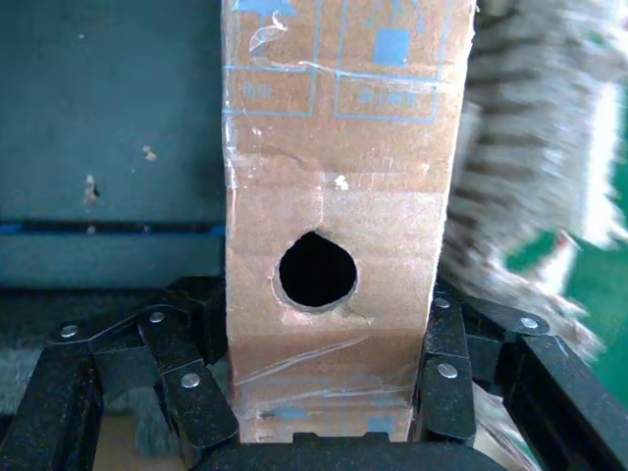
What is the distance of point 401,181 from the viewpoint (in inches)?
3.84

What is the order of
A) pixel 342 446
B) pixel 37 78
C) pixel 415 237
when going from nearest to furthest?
pixel 342 446 < pixel 415 237 < pixel 37 78

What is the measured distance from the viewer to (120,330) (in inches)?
4.19

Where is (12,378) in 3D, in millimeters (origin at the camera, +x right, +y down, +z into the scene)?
(-167, 79, 225)

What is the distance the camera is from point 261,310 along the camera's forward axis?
10.4 cm

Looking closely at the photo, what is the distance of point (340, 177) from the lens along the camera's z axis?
96 mm

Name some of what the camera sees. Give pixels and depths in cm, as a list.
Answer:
- cardboard box (332,177): 9.6 cm

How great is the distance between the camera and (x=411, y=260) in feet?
0.341

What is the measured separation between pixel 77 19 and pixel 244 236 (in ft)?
0.842

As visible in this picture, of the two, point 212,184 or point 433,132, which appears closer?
point 433,132

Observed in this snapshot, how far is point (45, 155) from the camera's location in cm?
28.5

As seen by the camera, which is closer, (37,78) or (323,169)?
(323,169)

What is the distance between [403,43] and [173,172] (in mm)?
245

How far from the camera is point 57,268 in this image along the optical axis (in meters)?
0.286

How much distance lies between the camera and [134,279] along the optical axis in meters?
0.298

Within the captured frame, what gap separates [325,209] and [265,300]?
2.7 centimetres

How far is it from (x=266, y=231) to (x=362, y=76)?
39 mm

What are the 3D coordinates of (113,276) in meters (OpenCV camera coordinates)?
(-0.142, 0.029, 0.295)
